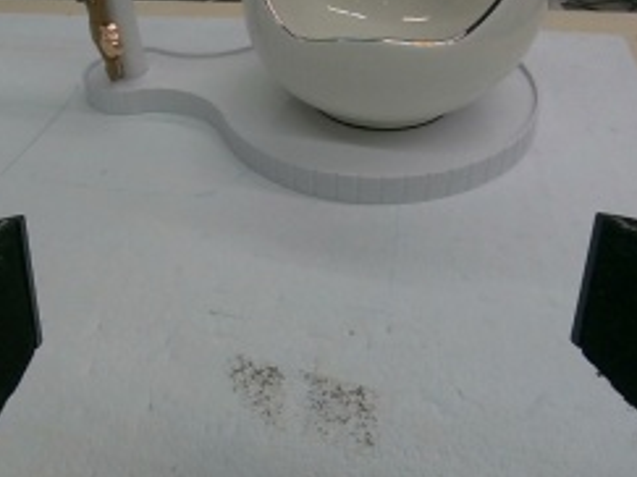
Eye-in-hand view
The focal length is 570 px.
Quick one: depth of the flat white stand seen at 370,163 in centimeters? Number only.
26.1

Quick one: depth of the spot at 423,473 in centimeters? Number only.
17.5

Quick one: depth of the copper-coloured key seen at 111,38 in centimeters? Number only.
29.5

